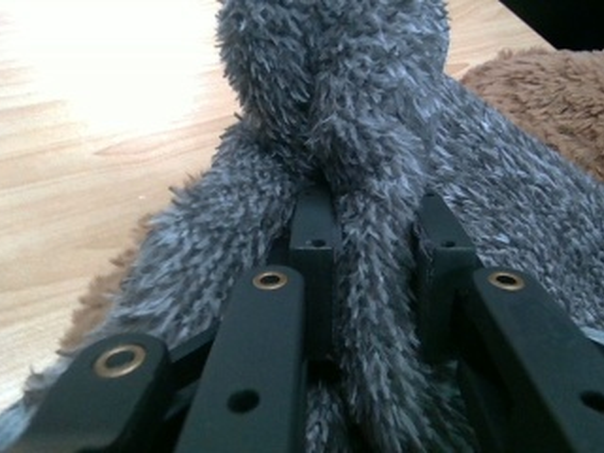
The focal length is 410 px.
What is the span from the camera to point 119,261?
0.671 feet

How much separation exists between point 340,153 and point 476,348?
0.172 feet

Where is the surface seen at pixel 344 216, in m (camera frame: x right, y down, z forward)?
(0.010, -0.002, 0.096)

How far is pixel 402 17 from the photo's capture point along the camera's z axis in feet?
0.35

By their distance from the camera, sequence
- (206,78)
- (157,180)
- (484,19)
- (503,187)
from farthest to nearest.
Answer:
(484,19) > (206,78) > (157,180) > (503,187)

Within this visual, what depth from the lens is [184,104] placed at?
27.1 centimetres

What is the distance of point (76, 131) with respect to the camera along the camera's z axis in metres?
0.24

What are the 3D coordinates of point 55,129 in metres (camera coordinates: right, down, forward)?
(-0.137, -0.054, 0.240)

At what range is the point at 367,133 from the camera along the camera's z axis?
3.82 inches

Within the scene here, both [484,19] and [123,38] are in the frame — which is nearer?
[123,38]

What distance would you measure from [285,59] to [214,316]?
0.217 ft

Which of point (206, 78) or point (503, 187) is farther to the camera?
point (206, 78)

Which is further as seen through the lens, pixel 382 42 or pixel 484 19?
pixel 484 19

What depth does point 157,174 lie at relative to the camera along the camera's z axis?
0.24 metres

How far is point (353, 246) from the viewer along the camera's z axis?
0.294 ft

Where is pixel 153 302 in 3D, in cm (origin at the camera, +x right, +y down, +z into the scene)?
(-3.2, 1.7, 9.4)

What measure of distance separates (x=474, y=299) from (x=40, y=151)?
0.24 metres

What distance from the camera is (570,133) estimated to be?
19.7cm

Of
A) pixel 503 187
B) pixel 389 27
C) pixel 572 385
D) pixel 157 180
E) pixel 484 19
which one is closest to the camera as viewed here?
pixel 572 385

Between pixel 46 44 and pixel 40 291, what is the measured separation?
0.572 feet

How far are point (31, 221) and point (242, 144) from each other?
0.14m

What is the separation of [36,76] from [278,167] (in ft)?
0.72

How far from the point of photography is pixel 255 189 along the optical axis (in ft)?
0.36
